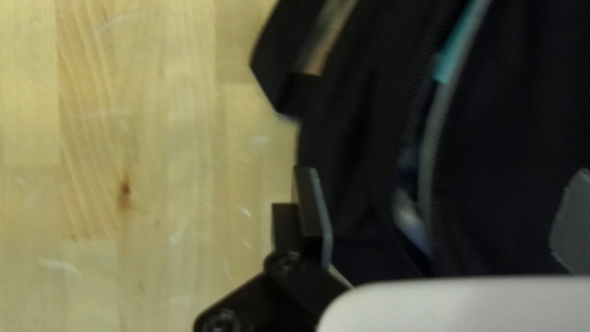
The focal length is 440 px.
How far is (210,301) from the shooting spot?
0.264m

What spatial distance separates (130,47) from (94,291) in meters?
0.138

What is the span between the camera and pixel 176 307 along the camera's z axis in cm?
25.7

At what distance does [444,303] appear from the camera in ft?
0.258

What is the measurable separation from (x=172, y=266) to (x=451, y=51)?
18.8 cm

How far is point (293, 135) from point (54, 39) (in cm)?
14.4

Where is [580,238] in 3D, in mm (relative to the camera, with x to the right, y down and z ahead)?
(89, 23, 146)

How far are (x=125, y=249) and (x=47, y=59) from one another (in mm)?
111

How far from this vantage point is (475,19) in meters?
0.217

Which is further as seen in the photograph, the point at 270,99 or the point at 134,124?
the point at 270,99

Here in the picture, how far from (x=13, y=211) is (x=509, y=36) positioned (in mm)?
265

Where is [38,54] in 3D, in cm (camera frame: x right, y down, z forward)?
(-13.5, -5.9, 22.6)

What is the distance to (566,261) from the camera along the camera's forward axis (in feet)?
0.496

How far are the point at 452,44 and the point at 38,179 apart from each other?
221 mm

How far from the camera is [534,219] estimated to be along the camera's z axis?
231 millimetres

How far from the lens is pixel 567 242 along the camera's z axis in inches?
5.98

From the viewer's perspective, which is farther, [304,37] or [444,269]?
[304,37]

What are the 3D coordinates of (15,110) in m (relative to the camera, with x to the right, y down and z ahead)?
(-0.145, -0.029, 0.223)

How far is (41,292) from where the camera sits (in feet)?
0.755

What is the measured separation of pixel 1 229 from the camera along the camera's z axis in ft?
0.729
